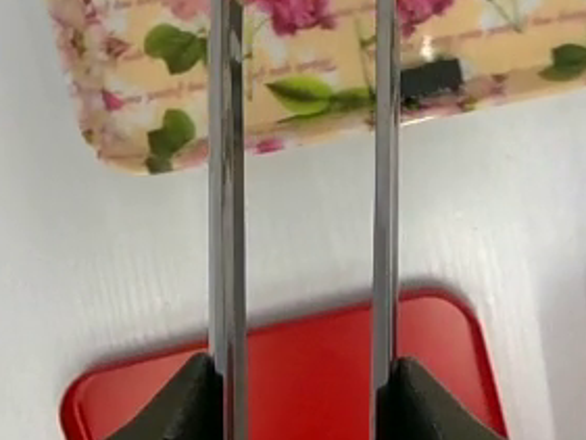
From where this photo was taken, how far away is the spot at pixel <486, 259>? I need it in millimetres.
The spot at pixel <486, 259> sits about 331 millimetres away.
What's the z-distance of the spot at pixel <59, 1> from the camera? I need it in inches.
The spot at pixel <59, 1> sits about 12.6 inches away.
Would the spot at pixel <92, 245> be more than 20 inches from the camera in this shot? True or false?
false
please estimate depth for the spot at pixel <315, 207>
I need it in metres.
It's about 0.335 metres away.
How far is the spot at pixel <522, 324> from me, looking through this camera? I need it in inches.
I'd estimate 13.1 inches.
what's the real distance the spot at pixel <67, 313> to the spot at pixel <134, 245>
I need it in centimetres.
Straight line: 4.4 centimetres.
